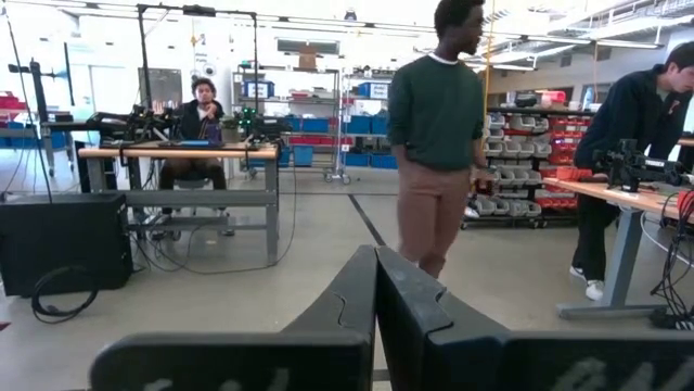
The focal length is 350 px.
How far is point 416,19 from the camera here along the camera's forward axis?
516.7 cm

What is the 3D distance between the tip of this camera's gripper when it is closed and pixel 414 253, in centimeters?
160.2

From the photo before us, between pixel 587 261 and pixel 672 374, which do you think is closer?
pixel 672 374

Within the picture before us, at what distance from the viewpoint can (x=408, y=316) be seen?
0.070 m

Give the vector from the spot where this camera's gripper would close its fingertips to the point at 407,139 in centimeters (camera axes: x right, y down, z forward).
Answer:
(26.6, -26.8, 140.3)

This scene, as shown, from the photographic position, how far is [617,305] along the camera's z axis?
2146 millimetres

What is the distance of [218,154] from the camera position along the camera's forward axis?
2.311 metres

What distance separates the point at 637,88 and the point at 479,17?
116.5 centimetres

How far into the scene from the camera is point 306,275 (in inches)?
99.23

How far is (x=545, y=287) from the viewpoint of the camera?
250.2 centimetres

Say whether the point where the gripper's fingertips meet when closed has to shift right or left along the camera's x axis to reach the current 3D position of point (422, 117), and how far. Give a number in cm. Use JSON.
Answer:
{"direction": "right", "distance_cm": 32.2}

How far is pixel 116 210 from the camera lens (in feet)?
6.723

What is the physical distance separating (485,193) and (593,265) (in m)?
1.570

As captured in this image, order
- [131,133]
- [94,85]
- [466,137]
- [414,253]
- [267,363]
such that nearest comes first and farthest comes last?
[267,363], [466,137], [414,253], [131,133], [94,85]

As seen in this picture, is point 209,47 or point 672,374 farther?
point 209,47

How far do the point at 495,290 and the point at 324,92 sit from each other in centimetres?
373.9

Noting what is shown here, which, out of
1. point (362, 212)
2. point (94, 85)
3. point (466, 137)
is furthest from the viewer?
point (94, 85)

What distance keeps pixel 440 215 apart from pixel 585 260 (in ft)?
4.685

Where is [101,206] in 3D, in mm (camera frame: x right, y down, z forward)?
(-1395, 52, 2015)

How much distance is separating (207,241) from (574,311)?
108.20 inches

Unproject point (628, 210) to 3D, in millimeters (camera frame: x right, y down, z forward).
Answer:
(1667, 72, 2029)

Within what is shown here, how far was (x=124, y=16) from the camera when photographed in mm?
4398

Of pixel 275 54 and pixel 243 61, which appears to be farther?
pixel 275 54

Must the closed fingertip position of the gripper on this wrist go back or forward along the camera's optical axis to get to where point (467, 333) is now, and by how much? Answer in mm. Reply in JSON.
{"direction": "back", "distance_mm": 53}

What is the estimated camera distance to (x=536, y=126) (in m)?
3.517

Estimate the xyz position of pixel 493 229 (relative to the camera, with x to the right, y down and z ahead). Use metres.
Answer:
(1.607, 0.339, 3.728)

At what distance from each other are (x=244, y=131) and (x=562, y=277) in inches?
106.44
